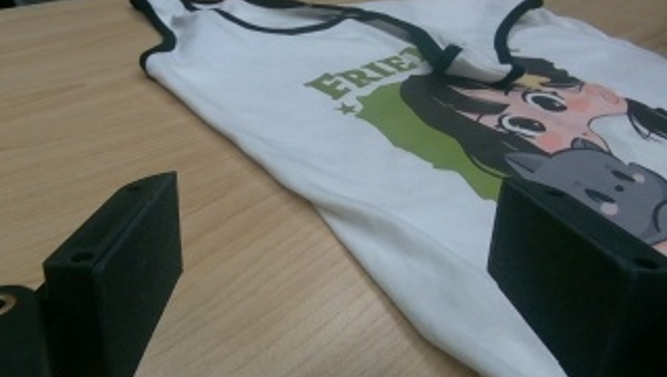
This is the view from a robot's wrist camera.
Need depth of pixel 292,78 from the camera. 0.284 meters.
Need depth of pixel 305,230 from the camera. 0.183 meters.
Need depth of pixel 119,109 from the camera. 0.248 meters.
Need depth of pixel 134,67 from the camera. 0.291 meters.
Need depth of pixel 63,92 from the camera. 0.260 meters.
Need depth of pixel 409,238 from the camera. 0.173 meters.
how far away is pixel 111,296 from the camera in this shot 0.065 meters.
